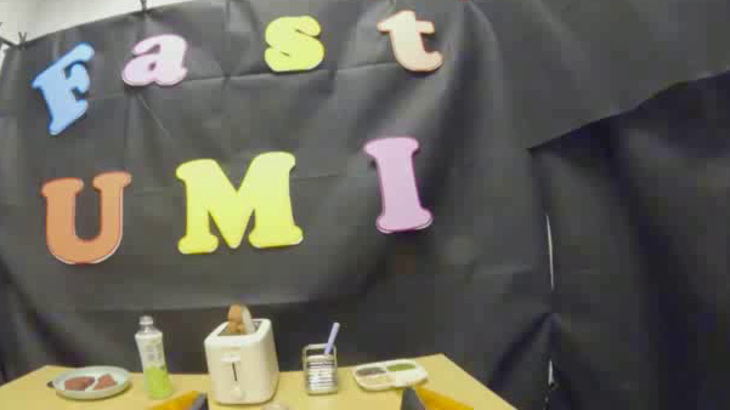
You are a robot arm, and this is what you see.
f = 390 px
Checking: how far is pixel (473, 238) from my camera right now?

about 108.5 cm

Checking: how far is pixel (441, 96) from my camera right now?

about 114.4 cm

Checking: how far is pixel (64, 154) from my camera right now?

about 95.4 cm

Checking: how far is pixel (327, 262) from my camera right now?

about 101.3 cm

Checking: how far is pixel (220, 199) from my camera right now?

about 101.5 cm

